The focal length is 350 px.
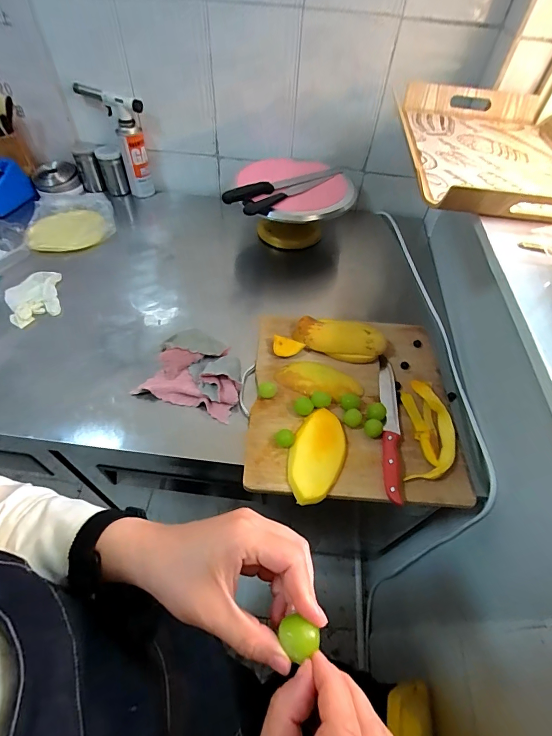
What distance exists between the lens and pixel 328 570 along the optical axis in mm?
1162

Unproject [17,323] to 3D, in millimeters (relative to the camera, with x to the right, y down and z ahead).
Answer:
(-502, -85, 688)

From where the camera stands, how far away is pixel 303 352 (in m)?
0.656

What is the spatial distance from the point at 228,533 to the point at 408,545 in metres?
0.741

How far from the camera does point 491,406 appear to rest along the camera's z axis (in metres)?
0.577

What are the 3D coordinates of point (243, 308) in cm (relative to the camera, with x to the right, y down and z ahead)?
(-8.5, -15.7, 93.0)

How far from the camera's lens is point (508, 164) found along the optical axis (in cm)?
56.9

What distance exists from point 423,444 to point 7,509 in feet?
1.720

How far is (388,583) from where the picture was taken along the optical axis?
933 mm

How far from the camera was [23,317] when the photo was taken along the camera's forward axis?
0.693m

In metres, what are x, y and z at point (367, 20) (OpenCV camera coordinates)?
(0.188, -0.717, 0.733)

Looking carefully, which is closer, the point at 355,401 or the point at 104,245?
the point at 355,401

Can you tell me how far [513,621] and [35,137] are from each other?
4.546 feet

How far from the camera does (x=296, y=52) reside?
0.766 meters

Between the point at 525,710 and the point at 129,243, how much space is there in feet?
3.611

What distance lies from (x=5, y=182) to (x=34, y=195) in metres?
0.063

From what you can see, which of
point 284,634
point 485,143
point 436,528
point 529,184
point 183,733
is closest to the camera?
point 284,634

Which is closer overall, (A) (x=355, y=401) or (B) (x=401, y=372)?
(A) (x=355, y=401)

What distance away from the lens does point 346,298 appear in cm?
89.6

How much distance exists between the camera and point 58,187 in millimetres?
955

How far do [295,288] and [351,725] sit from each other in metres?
0.842

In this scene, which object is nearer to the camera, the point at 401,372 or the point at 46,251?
the point at 401,372

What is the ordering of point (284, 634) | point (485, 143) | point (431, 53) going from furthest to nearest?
point (431, 53), point (485, 143), point (284, 634)
